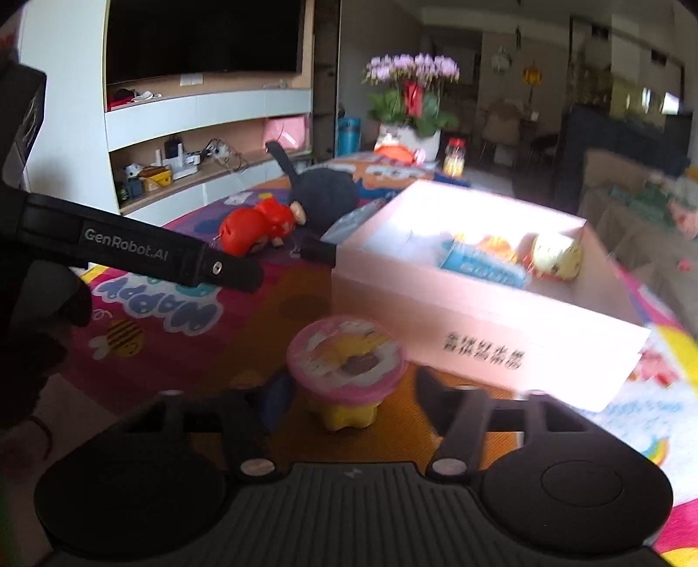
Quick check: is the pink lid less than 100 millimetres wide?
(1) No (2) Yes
(2) Yes

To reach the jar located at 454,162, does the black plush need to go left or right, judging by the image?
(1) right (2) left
(1) right

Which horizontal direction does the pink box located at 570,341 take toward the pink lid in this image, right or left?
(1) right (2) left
(2) left

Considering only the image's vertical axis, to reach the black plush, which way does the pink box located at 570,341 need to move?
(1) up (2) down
(1) up

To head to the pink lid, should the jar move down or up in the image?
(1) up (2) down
(2) down

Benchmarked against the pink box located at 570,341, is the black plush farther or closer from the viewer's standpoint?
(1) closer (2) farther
(2) farther

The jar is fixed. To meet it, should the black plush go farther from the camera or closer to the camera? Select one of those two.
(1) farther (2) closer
(1) farther

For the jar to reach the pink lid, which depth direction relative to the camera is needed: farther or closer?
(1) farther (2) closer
(2) closer

